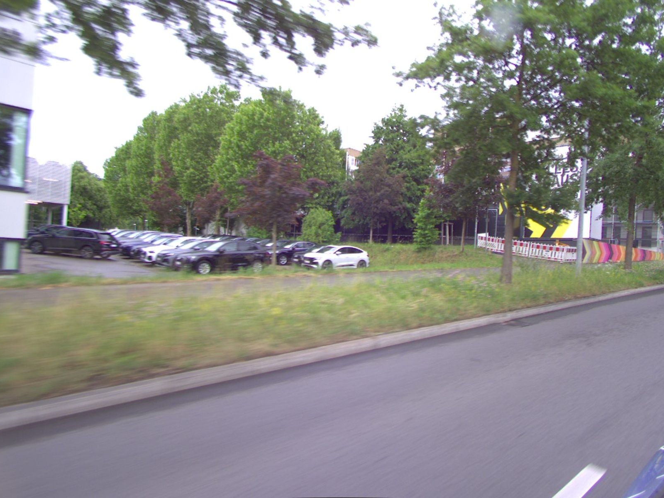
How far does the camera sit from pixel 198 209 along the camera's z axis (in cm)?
3050

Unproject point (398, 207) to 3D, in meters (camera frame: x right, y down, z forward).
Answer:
(4.83, -2.90, 29.50)

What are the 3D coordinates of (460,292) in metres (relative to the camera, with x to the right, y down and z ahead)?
(2.81, 0.92, 8.89)

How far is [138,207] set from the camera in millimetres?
67029

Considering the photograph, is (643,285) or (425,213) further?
(425,213)

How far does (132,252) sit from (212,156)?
26.4m

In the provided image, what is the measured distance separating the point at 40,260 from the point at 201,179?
31167 millimetres

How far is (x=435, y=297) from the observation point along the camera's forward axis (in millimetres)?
8738

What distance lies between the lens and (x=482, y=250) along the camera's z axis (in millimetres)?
26092

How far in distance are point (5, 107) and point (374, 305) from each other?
19.5 ft

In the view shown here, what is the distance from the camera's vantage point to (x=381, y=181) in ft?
99.9

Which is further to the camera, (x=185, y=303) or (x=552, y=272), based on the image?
(x=552, y=272)

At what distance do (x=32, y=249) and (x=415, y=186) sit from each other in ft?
85.2

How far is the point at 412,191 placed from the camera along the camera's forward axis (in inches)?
1301

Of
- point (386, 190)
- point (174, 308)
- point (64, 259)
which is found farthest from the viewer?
point (386, 190)

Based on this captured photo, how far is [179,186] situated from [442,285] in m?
55.6

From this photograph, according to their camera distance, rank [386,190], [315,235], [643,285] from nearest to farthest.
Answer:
1. [643,285]
2. [386,190]
3. [315,235]

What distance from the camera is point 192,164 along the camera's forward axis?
49469 millimetres

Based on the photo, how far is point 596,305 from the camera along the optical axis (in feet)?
34.8

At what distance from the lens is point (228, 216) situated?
16.3 metres

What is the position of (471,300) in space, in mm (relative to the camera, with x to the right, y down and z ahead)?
(2945, 1041, 8621)

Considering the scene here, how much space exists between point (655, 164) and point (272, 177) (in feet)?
60.4

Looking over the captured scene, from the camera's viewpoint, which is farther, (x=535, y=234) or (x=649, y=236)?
(x=649, y=236)
